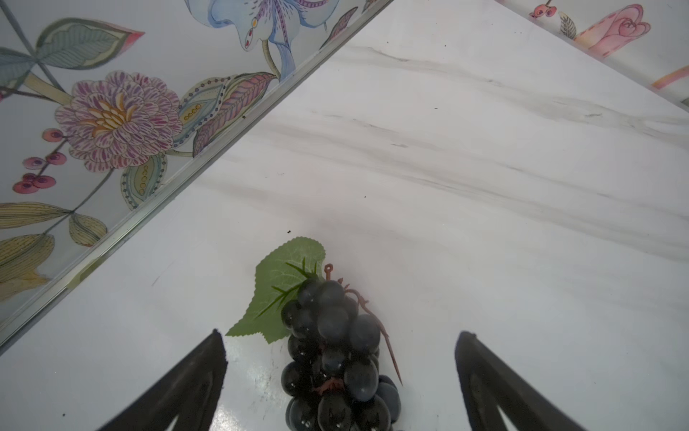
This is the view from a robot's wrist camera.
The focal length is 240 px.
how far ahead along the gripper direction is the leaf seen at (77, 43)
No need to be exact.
Around 13 centimeters forward.
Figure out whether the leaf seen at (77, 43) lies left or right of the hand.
The answer is left.
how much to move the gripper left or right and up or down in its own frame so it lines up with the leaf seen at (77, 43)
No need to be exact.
Move the gripper 18 centimeters left and 11 centimeters up.
